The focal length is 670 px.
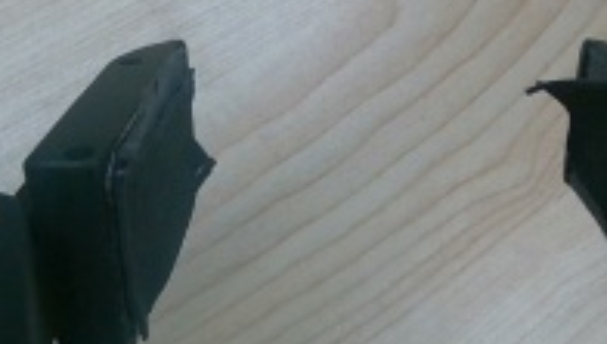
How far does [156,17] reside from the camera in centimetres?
19.7

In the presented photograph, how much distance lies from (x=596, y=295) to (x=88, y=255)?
15.8 cm

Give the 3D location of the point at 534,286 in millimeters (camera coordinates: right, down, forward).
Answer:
(65, 32, 190)

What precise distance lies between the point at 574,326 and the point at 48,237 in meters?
0.156

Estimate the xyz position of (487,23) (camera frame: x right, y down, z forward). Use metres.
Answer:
(0.060, -0.048, 0.211)

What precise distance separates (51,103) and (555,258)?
0.487 ft

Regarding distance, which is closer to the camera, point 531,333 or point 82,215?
point 82,215

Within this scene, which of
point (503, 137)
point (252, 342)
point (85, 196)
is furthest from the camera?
point (503, 137)

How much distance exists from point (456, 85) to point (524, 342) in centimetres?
7.6

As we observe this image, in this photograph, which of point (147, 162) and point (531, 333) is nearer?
point (147, 162)

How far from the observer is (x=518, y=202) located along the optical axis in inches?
7.73

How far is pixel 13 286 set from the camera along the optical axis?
0.065 meters

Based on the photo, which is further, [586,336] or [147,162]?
[586,336]

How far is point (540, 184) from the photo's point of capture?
0.199 meters

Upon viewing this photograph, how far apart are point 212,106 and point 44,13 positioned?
0.055m

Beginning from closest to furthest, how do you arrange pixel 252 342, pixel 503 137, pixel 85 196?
1. pixel 85 196
2. pixel 252 342
3. pixel 503 137

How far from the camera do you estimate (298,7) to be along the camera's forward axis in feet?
0.669

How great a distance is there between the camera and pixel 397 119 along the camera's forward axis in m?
0.199

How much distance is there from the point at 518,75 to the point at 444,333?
0.270 ft

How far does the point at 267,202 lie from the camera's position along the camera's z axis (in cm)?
18.7

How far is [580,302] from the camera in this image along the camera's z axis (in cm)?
19.1

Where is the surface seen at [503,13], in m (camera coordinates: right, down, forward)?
(0.065, -0.052, 0.213)

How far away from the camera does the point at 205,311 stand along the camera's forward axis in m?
0.178
